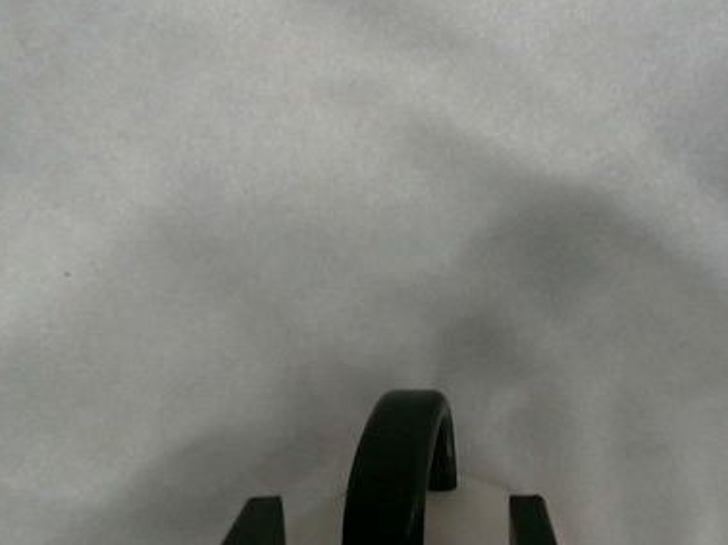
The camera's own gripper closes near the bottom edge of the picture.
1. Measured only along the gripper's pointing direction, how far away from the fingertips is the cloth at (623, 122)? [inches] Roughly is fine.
1 in
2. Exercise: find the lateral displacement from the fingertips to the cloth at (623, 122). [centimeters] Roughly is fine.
right: 5 cm
